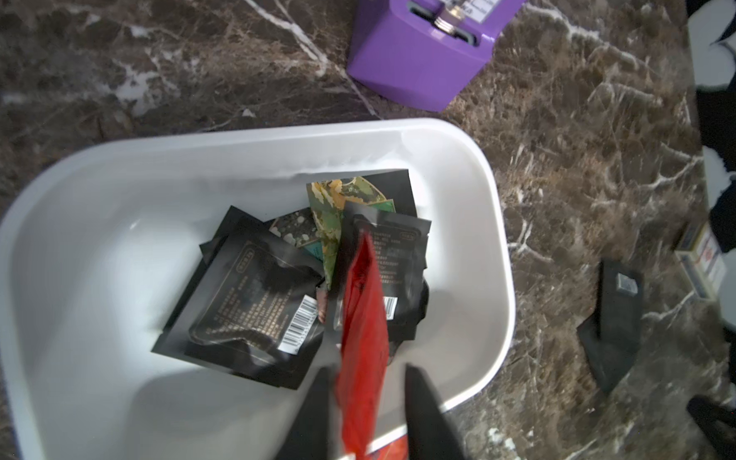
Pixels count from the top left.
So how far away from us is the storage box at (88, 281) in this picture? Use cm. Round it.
14
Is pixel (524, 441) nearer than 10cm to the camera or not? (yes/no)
No
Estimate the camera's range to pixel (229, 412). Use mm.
181
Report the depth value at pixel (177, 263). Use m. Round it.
0.17
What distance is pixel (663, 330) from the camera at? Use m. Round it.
0.37
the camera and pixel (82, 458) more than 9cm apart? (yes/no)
Yes
